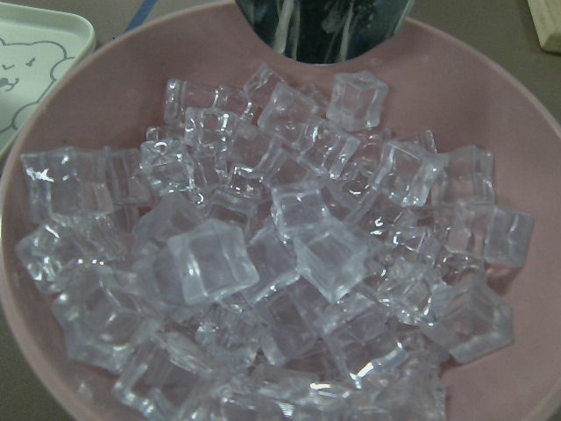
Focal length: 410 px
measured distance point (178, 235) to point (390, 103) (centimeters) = 13.2
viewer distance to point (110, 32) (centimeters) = 33.2
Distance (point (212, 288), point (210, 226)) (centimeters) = 2.2
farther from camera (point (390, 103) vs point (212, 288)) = point (390, 103)
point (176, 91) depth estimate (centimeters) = 19.8
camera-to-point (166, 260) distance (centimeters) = 14.5
